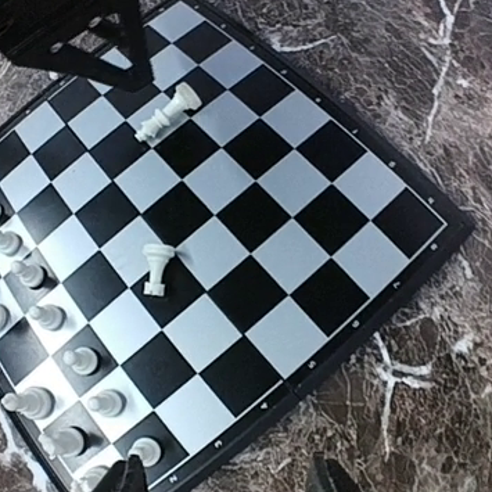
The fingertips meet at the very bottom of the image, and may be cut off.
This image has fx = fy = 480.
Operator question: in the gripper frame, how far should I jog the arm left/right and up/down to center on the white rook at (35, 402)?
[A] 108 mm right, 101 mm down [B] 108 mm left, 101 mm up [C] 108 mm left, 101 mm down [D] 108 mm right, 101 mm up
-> [C]
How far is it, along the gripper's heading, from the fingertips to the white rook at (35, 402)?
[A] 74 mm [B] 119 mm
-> [B]
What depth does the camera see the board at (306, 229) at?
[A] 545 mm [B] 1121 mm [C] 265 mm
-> [C]
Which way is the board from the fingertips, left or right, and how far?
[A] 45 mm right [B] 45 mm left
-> [A]
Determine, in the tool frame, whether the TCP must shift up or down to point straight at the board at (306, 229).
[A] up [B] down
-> [B]
